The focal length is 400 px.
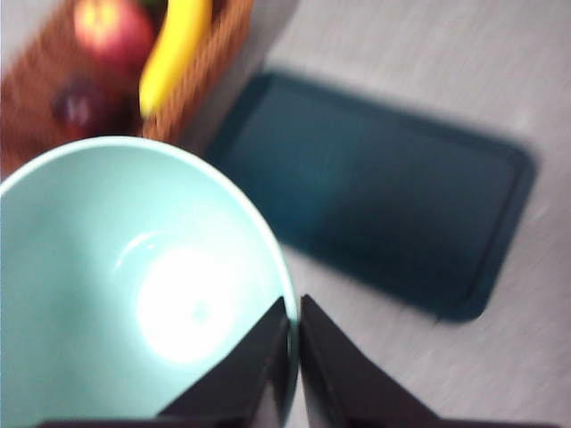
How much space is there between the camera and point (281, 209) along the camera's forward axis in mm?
349

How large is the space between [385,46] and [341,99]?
0.071m

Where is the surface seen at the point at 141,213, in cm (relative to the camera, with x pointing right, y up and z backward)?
(-5.9, 0.0, -15.9)

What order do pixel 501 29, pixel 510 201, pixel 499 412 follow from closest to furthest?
pixel 499 412, pixel 510 201, pixel 501 29

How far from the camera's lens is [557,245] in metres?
0.302

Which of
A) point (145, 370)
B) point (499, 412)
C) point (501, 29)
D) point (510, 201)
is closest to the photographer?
point (145, 370)

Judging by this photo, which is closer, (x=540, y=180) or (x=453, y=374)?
(x=453, y=374)

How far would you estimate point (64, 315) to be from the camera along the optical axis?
16.0 centimetres

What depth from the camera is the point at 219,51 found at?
0.356 metres

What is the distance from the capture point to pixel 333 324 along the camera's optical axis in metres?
0.101

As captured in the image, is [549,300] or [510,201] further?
[510,201]

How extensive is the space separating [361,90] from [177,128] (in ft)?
0.576

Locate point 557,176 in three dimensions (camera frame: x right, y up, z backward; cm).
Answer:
(20.8, 2.9, -31.8)

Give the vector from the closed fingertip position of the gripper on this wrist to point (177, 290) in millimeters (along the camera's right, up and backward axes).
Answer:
(-49, -3, -46)

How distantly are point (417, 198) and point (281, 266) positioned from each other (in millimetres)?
244

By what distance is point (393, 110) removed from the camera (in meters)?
0.358

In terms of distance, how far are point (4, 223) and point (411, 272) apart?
0.262 metres

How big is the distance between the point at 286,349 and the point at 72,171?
0.092m

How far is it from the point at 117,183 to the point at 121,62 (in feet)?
0.970

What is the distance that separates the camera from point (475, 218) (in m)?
0.316

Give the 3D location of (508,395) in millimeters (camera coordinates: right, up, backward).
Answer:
(148, -125, -277)

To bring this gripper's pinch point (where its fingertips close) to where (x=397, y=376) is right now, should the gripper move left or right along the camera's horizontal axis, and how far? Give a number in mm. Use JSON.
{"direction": "right", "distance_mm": 75}

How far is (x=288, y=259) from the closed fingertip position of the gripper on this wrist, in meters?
0.214

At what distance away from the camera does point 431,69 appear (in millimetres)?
369

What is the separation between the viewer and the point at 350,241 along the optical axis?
32.8 cm

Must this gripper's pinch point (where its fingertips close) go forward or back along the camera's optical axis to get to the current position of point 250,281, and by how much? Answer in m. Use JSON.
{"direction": "forward", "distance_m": 0.033}

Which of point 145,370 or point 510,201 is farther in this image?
point 510,201
